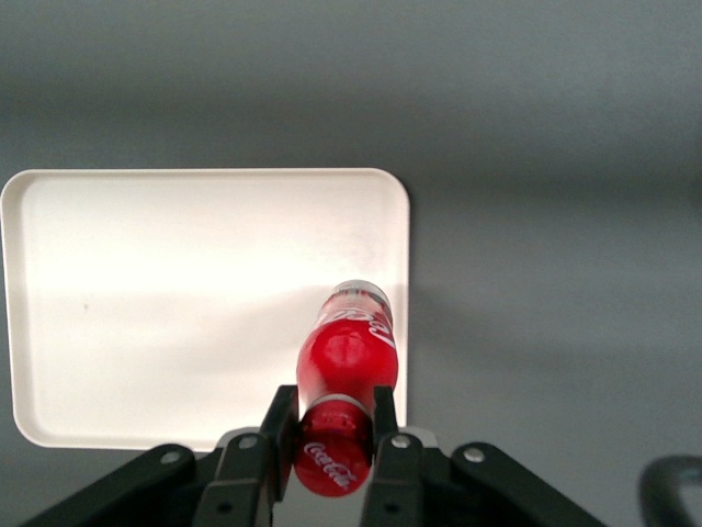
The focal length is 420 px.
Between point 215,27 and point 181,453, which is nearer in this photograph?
point 181,453

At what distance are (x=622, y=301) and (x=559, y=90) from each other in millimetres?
200

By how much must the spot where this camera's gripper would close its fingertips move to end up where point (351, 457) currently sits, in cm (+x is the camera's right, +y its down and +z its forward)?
(0.8, 0.8, -2.2)

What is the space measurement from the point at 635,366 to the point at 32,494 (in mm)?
604

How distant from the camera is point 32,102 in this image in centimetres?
38.8

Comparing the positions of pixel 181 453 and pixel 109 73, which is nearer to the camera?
pixel 181 453

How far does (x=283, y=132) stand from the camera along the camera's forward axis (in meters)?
0.383

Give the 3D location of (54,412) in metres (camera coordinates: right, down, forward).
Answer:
(-0.299, 0.147, 0.414)

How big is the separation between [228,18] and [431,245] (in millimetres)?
275

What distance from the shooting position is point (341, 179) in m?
0.384

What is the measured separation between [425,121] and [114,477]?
35.3 cm

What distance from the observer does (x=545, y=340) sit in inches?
15.41

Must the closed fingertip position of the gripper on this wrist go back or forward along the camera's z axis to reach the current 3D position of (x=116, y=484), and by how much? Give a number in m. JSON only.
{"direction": "back", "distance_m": 0.061}

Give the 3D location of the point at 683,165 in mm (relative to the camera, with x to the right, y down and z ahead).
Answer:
(293, -88, 374)

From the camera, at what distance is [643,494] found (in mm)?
400

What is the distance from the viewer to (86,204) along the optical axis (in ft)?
1.295

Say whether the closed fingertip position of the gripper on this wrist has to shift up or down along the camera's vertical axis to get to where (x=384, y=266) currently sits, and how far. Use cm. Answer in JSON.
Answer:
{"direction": "up", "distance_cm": 5.1}

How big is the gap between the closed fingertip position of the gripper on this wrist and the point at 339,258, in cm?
24.3

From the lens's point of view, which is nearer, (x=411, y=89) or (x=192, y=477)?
(x=192, y=477)

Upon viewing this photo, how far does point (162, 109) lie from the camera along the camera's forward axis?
38.5cm

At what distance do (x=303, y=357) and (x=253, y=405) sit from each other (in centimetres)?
24.7

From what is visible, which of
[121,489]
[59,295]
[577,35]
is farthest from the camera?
[59,295]

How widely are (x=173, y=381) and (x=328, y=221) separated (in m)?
0.216

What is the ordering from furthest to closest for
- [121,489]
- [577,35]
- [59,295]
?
[59,295] → [577,35] → [121,489]

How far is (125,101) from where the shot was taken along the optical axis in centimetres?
38.6

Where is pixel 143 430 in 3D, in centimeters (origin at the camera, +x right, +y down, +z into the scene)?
(-21.0, 16.4, 41.2)

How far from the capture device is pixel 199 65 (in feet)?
1.249
